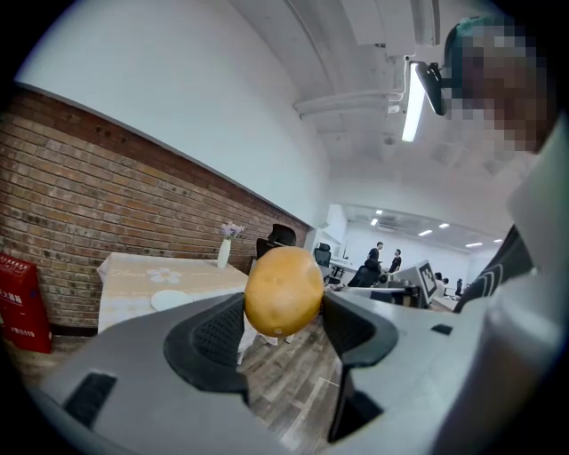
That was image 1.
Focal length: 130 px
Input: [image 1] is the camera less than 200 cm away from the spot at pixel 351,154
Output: no
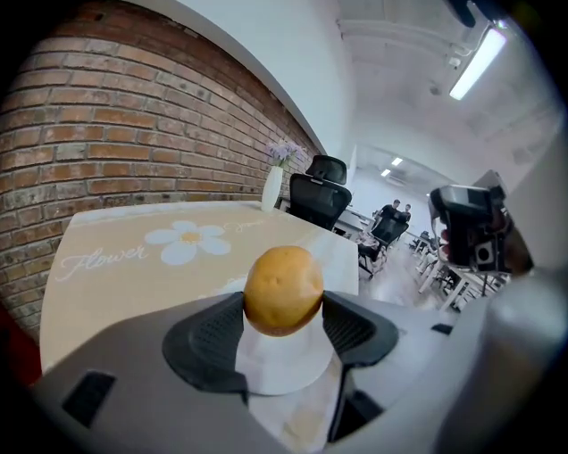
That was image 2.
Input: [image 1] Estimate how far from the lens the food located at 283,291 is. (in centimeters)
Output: Somewhere near 8 cm.
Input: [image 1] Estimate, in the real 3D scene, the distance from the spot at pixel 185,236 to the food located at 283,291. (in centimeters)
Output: Just about 114 cm.
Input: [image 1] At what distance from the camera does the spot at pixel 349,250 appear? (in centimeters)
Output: Approximately 614 cm.
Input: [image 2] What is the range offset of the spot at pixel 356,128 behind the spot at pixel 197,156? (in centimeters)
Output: The spot at pixel 356,128 is farther by 166 cm.
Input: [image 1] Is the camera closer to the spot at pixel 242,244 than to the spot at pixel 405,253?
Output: yes
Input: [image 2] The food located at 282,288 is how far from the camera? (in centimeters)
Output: Roughly 8 cm from the viewpoint.
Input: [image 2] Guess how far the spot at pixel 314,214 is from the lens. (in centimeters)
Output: It's roughly 112 cm from the lens.
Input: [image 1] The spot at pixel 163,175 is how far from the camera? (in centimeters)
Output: Somewhere near 69 cm.
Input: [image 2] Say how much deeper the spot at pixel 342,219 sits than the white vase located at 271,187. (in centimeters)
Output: Estimated 54 cm.
